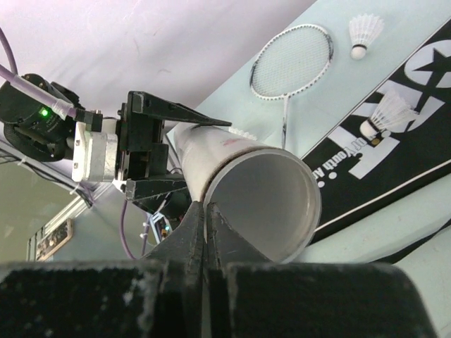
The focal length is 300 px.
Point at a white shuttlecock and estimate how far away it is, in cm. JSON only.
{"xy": [367, 24], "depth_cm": 57.7}
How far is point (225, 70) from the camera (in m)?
0.854
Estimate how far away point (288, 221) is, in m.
0.177
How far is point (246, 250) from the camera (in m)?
0.084
